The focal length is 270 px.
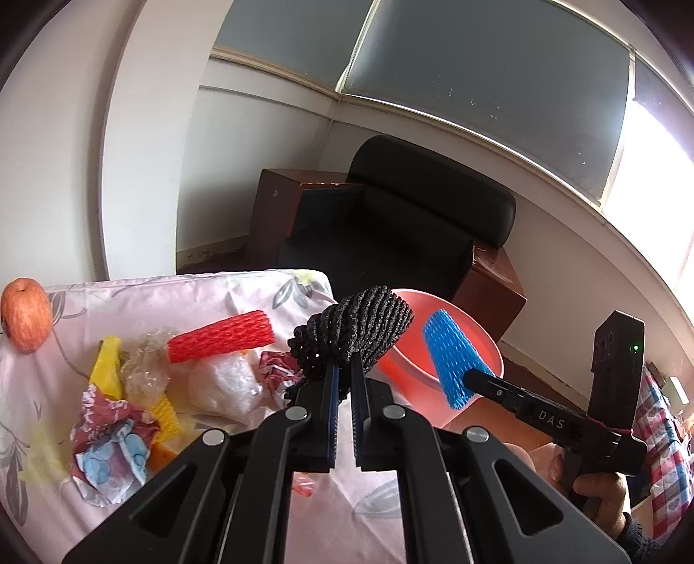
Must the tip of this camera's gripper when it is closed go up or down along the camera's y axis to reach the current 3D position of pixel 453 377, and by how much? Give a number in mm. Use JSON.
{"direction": "down", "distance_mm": 40}

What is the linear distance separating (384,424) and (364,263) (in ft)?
2.671

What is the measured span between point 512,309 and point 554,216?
0.787m

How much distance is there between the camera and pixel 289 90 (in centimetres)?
97.8

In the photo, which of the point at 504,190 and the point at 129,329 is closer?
the point at 129,329

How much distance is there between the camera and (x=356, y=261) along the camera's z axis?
861mm

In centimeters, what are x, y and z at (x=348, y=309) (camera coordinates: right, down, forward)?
(0.2, 0.8, 14.1)

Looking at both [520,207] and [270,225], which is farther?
[520,207]

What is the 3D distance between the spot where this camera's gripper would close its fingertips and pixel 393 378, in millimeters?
194

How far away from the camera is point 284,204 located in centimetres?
81.4

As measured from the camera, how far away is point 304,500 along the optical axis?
6.68 inches

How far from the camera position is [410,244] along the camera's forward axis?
3.592 ft

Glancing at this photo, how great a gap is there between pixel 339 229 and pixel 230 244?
62.7 cm

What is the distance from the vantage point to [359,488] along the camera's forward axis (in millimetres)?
190

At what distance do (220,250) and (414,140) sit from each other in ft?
3.762

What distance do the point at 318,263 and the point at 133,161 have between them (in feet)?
2.133

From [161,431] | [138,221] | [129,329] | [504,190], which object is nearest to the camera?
[161,431]

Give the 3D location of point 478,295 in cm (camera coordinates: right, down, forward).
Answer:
(34.3, 0.2, 62.6)

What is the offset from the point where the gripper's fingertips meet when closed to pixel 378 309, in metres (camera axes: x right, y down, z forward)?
(0.018, -0.027, 0.017)

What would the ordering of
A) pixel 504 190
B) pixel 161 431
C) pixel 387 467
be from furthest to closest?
pixel 504 190 > pixel 161 431 > pixel 387 467

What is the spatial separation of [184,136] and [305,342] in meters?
0.817

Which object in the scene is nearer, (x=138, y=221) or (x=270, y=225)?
(x=138, y=221)

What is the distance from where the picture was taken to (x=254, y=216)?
0.892 meters

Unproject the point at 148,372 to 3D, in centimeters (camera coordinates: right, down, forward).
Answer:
(-15.6, 6.2, 16.3)

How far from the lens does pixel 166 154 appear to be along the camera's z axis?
577 millimetres

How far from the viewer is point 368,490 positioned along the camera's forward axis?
0.190 meters

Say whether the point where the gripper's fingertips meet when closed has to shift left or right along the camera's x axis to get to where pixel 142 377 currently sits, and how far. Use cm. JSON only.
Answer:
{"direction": "left", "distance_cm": 15.7}
